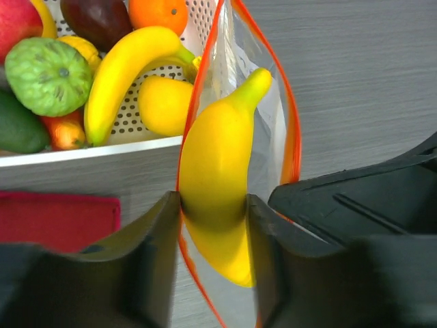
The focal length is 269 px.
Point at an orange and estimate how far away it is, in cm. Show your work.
Location: (157, 12)
Endpoints: (130, 17), (188, 17)
Apparent span = 188 - 130 = 58 px
True span ≈ 7.3 cm
Distance = focal length × true span / apparent span = 269 × 7.3 / 58 = 33.9 cm
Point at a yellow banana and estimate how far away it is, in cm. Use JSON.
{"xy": [215, 157], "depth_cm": 13.1}
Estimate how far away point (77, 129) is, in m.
0.29
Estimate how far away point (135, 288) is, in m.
0.06
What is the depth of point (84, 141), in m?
0.30
